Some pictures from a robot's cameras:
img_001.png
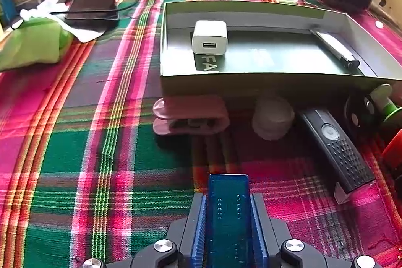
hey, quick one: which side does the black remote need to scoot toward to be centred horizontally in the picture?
left
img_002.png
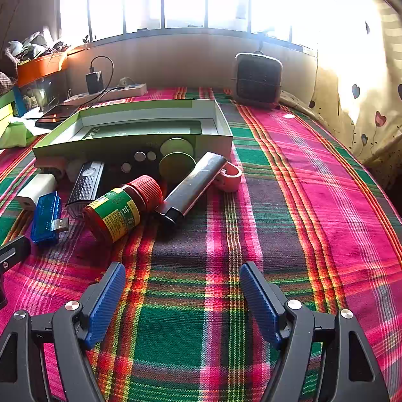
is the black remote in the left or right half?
left
